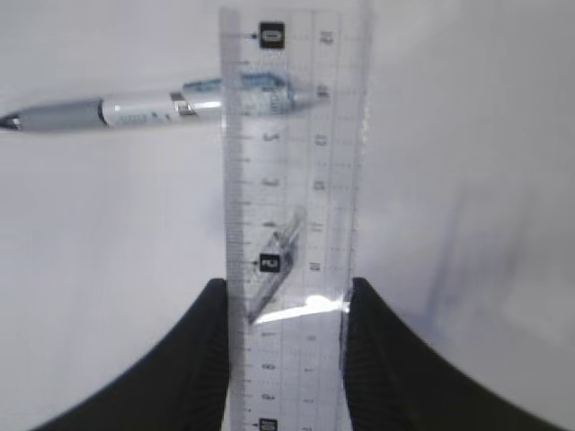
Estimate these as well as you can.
Which is closer to the camera if you compare the surface at x=552, y=199 and the surface at x=234, y=373?
Answer:
The surface at x=234, y=373.
How far from the camera would you say the surface at x=511, y=132 is?
Answer:
~184 millimeters.
Let me check the distance from the surface at x=267, y=41 to the surface at x=509, y=208.
Answer:
~144 millimeters.
Let me check the distance from the surface at x=304, y=298 to the surface at x=234, y=373.
Answer:
~29 millimeters.
